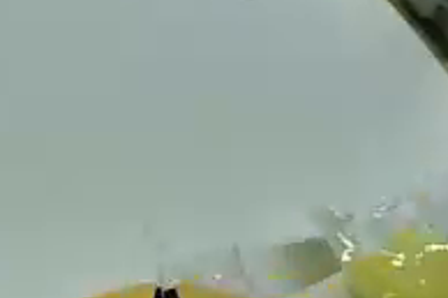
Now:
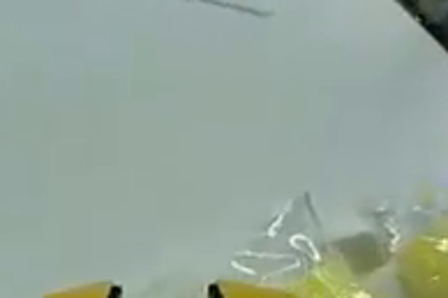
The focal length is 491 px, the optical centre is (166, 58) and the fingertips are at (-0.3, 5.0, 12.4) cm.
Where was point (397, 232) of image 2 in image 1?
[352, 241]
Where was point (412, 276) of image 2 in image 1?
[364, 290]
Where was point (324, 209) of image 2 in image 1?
[276, 211]
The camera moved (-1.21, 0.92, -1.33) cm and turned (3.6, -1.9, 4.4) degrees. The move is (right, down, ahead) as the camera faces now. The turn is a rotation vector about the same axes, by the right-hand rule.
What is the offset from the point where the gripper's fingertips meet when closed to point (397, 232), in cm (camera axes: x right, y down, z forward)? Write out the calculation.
Same point in image 1: (352, 241)
Lens distortion: too large to triangulate
Depth ~ 28.9 cm
Right of the camera ~ 15.6 cm
Down from the camera ~ 11.7 cm
From the fingertips = (right, down, depth) - fingertips = (15.6, 11.7, 28.9) - (-0.3, 5.0, 12.4) = (15.9, 6.7, 16.5) cm
Between the fingers? no
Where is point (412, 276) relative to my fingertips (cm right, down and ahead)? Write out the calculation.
Same point in image 1: (364, 290)
Lens distortion: too large to triangulate
Depth ~ 24.0 cm
Right of the camera ~ 14.4 cm
Down from the camera ~ 12.7 cm
From the fingertips = (right, down, depth) - fingertips = (14.4, 12.7, 24.0) - (-0.3, 5.0, 12.4) = (14.7, 7.7, 11.6) cm
Between the fingers? no
